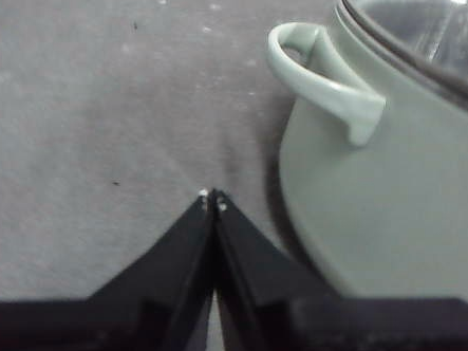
The side-to-side move that centers the gripper on the pot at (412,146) is 7.9 cm right.
The approach-axis offset between the TCP and the lid is 21.2 cm.
I need to move sideways to line up with the lid, and the move is 16.9 cm right.
The axial distance from the jaws to the pot is 5.8 cm.
In the gripper frame, the vertical correction needed to align with the lid is 1.3 cm up.
